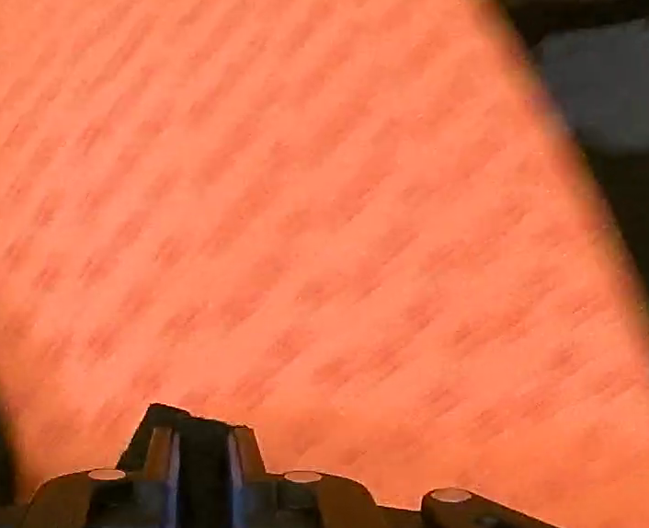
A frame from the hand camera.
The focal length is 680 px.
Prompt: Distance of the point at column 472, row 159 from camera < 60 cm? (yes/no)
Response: yes

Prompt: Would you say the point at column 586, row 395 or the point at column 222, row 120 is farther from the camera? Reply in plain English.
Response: Between the point at column 586, row 395 and the point at column 222, row 120, the more distant from the lens is the point at column 222, row 120.

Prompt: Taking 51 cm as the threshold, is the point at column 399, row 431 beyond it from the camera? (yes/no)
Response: no

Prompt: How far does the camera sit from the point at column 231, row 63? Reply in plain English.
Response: The point at column 231, row 63 appears at a camera distance of 28.1 cm.

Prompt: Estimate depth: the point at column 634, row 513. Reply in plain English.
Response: Judging by eye, the point at column 634, row 513 is 19.6 cm from the camera.

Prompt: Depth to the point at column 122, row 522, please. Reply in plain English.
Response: The point at column 122, row 522 appears at a camera distance of 8.7 cm.

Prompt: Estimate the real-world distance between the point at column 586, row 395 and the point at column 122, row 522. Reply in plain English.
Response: The 3D distance between the point at column 586, row 395 and the point at column 122, row 522 comes to 17.3 cm.

